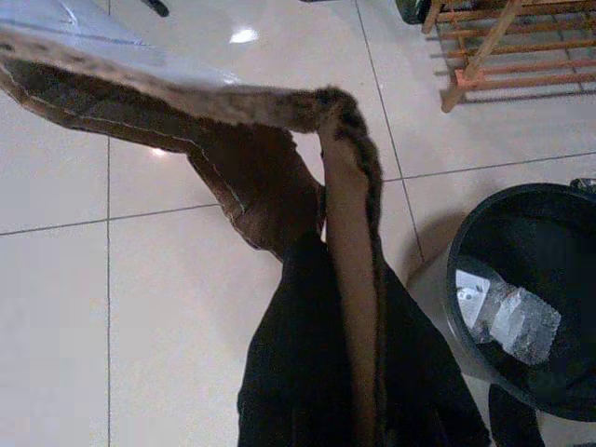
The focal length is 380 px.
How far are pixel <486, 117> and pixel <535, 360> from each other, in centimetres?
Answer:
Looks like 45 cm.
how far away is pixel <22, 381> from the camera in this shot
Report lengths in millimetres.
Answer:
Approximately 597 mm.
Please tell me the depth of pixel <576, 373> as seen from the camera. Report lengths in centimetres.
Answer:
About 46 cm.
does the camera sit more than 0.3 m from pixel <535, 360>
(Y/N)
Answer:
Y
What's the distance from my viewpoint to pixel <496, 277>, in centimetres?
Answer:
About 62 cm from the camera.
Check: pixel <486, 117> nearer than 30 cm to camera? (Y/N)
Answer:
N
